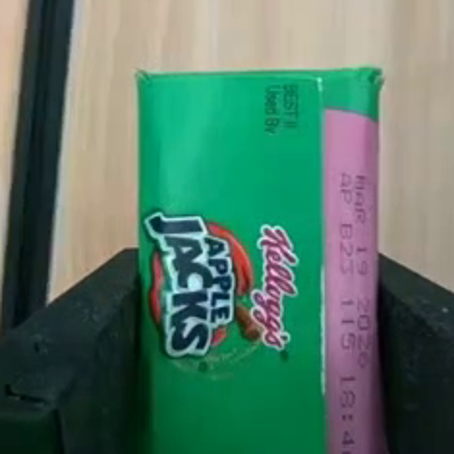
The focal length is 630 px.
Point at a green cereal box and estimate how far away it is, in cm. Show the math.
Pixel: (261, 422)
Opposite edges: (143, 287), (375, 287)
Size in the image = 375 - 143 = 232 px
Real size ≈ 3.1 cm
Distance from the camera = focal length * real size / size in the image = 630 * 3.1 / 232 = 8.4 cm
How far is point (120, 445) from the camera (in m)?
0.085
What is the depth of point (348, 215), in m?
0.083
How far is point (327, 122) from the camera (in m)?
0.084
